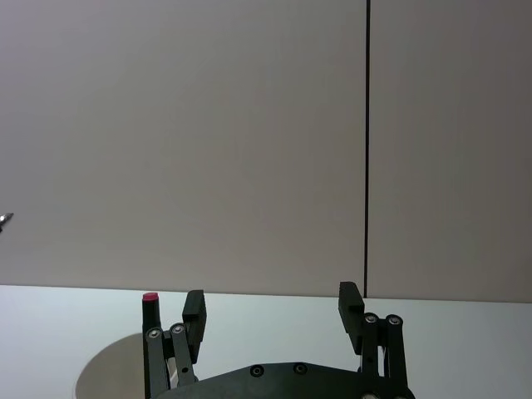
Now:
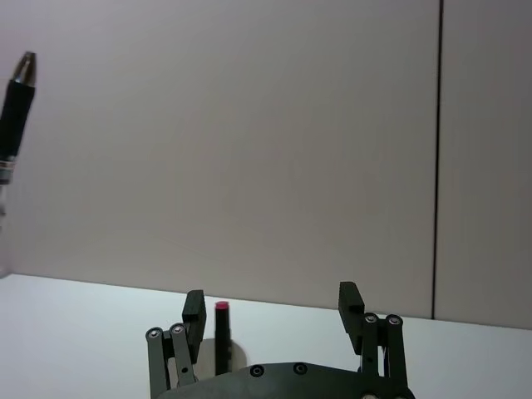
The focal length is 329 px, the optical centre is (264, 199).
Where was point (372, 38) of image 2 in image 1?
[305, 20]
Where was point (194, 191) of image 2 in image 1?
[123, 178]
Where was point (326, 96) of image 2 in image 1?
[260, 77]
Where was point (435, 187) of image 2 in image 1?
[365, 170]
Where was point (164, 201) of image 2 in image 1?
[88, 190]
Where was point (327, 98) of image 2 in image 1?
[261, 80]
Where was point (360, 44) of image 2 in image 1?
[292, 25]
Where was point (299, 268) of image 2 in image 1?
[237, 255]
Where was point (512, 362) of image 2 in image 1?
[431, 330]
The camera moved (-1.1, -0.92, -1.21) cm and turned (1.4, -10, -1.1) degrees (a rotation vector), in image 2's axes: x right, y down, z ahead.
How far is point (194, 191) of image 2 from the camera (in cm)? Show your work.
Same point in image 1: (123, 178)
Lens distortion: small
Without the rotation = (123, 178) rotated by (-1.4, 10, 1.1) degrees = (187, 185)
Disparity in x = 187 - 194 = -7 px, too small to triangulate
Depth ~ 53.9 cm
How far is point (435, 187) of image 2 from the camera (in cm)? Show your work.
Same point in image 1: (365, 170)
Lens distortion: small
Without the rotation = (365, 170) rotated by (-1.4, 10, 1.1) degrees = (432, 179)
Disparity in y = 179 - 187 = -8 px, too small to triangulate
Depth ~ 41.4 cm
